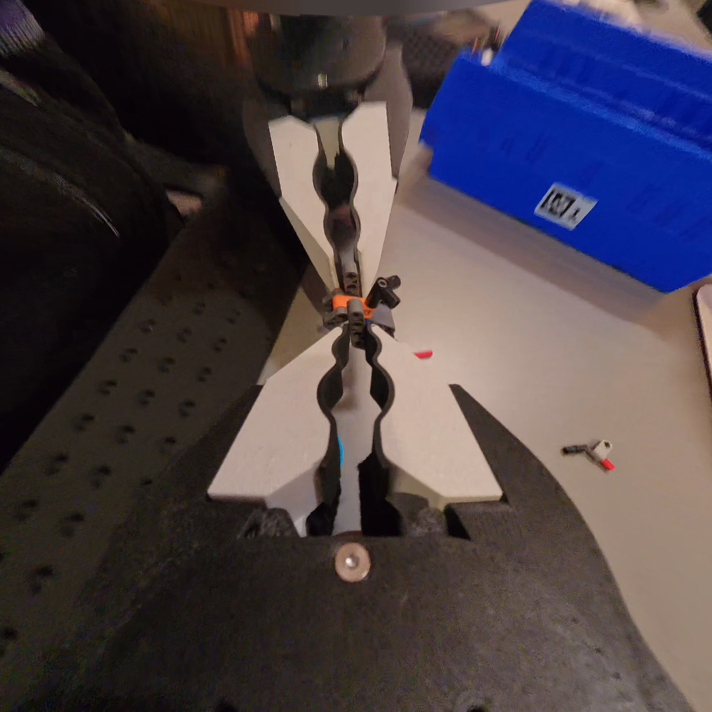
Could you estimate how far the blue bin at pixel column 577, row 154 is from the camera?
A. 0.239 m
B. 0.141 m
C. 0.083 m
Answer:
A
Is the black perforated board at pixel column 154, row 385 in front of the black cross-shaped connector at pixel column 385, row 290, as seen from the camera?
A. Yes
B. No
Answer:
B
which one is more distant the surface at column 493, row 105 or the assembly at pixel column 352, row 306
A. the surface at column 493, row 105
B. the assembly at pixel column 352, row 306
Answer:
A
Please report the distance between the lens and the surface at column 401, row 223.
A. 0.289 m
B. 0.608 m
C. 0.137 m
Answer:
A
Camera-to-surface at column 342, row 553 range?
A. 0.020 m
B. 0.032 m
C. 0.051 m
Answer:
C
How far away does the surface at column 559, row 201 sit from the point where this was shot?
A. 0.463 m
B. 0.275 m
Answer:
B
